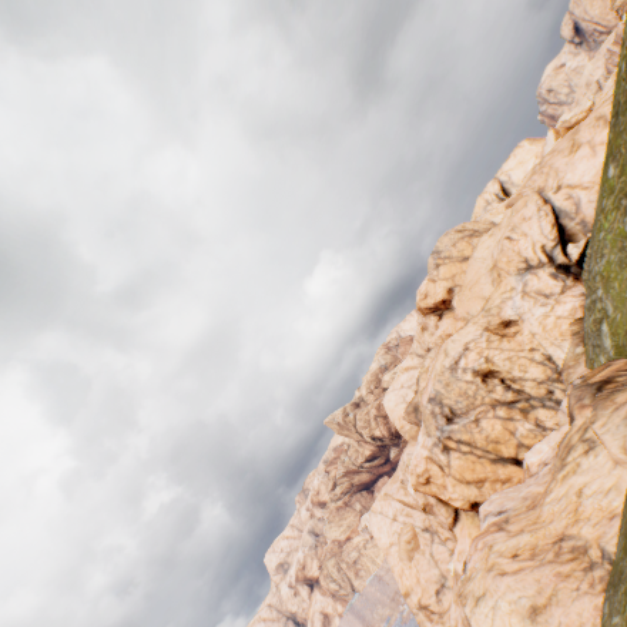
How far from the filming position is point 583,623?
69.8ft

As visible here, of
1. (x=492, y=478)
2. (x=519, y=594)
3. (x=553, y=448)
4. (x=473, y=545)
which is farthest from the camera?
(x=492, y=478)

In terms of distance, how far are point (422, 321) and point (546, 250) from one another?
29.4 meters

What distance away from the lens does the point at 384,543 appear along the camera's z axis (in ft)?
245

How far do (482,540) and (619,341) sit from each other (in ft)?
56.1

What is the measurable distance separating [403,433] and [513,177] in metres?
46.3

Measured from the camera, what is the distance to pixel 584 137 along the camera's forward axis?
4898cm

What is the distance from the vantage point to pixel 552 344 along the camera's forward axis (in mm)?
48248

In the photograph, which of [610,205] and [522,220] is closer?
[610,205]

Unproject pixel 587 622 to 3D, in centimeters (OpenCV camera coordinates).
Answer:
(1287, 1453, 2115)

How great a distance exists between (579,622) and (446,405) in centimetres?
3116

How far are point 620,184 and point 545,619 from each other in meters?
30.5

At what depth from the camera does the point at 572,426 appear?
3144cm

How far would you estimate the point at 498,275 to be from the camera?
56676 mm

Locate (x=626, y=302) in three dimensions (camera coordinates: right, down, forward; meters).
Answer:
(21.68, -0.42, 34.09)

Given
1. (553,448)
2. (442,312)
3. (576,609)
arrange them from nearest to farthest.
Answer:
(576,609) → (553,448) → (442,312)

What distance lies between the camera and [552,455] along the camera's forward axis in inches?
1441

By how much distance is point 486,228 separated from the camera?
74.6m

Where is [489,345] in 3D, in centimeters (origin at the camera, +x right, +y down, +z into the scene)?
(1888, 383, 5069)

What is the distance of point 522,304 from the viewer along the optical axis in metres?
51.9

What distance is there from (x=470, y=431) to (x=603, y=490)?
912 inches

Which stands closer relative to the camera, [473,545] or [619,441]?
[619,441]

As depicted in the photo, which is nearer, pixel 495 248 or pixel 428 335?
pixel 495 248
